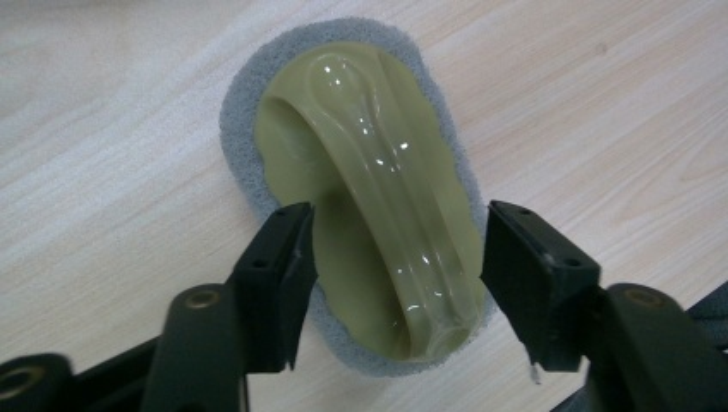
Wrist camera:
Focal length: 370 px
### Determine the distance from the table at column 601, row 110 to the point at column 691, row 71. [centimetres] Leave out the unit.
5

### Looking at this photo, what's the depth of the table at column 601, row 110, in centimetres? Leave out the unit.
18

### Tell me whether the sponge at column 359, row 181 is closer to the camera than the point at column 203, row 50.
yep

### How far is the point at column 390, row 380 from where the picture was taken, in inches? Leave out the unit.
7

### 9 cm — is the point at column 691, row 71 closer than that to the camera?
nope

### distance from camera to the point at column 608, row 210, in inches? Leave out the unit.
7

